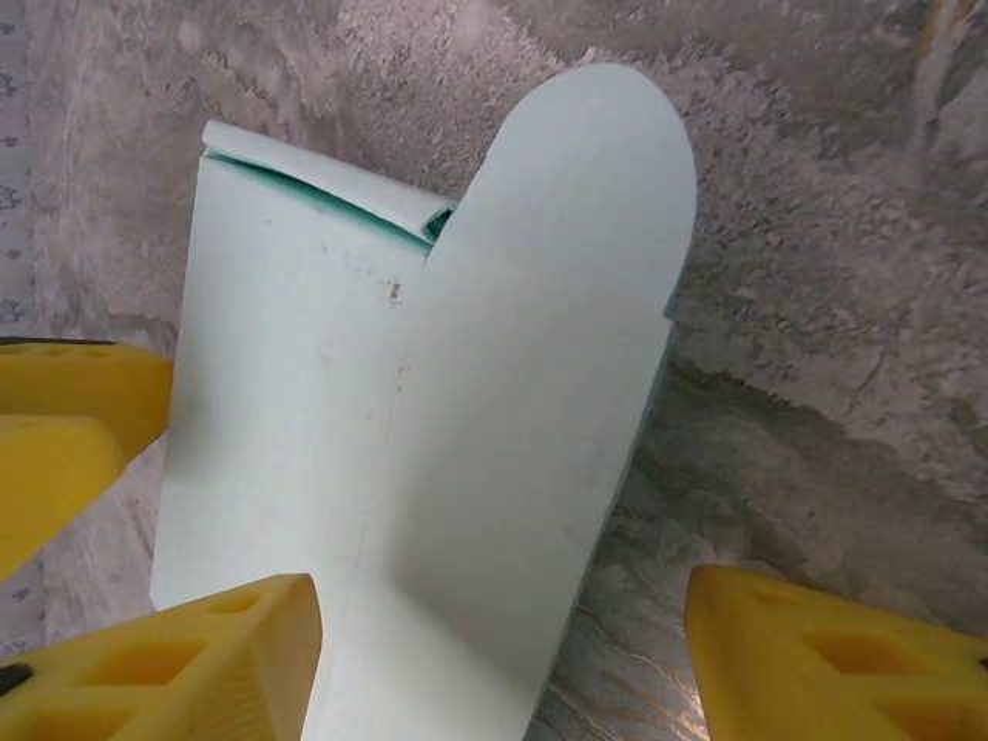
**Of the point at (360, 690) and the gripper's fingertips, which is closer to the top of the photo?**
The gripper's fingertips.

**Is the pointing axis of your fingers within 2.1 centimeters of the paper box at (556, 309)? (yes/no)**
No.

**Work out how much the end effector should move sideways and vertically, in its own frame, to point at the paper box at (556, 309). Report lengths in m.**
0.008 right; 0.041 up

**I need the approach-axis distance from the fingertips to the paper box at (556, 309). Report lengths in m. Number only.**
0.017

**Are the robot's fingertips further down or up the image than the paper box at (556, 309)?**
Down.

